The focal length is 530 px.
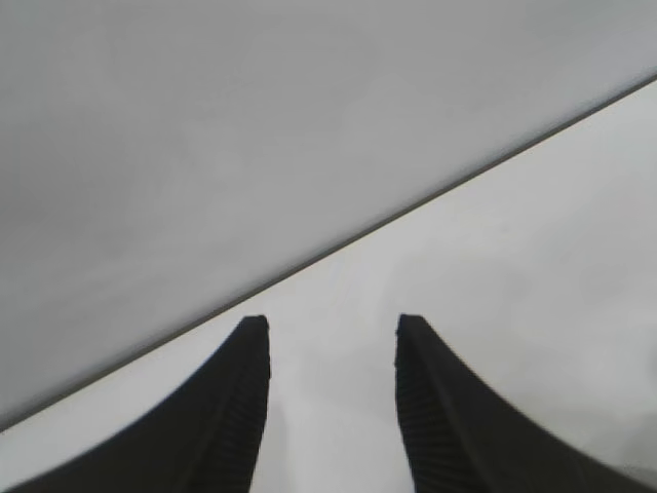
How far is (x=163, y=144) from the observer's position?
0.845 feet

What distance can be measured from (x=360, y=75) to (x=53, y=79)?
15.3 centimetres

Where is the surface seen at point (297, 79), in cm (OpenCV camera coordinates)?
(-1.8, -7.7, 27.4)

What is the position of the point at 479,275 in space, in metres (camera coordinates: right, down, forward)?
(0.106, 0.029, 0.399)

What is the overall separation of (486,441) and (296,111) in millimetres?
236

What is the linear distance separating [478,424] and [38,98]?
197mm

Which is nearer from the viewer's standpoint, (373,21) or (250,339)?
(250,339)

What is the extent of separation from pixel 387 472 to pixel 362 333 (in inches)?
3.41

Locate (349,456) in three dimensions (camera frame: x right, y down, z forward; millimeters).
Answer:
(9, 131, 328)

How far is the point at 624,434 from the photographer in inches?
12.60

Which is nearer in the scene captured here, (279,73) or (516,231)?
(279,73)

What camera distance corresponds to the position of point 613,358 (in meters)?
0.35

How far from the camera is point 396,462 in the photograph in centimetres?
33.0

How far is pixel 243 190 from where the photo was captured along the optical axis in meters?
0.32

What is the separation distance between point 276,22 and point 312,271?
19.8cm

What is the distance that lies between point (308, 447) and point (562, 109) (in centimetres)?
34.7

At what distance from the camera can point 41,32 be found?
0.19 metres

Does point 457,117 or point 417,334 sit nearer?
point 417,334

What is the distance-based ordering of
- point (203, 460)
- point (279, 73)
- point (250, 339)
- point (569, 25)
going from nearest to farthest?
point (203, 460), point (250, 339), point (279, 73), point (569, 25)

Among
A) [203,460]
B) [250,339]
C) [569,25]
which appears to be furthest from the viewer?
[569,25]

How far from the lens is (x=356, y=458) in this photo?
12.90 inches

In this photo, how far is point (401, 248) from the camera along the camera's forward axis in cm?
41.1

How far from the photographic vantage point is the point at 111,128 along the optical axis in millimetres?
235
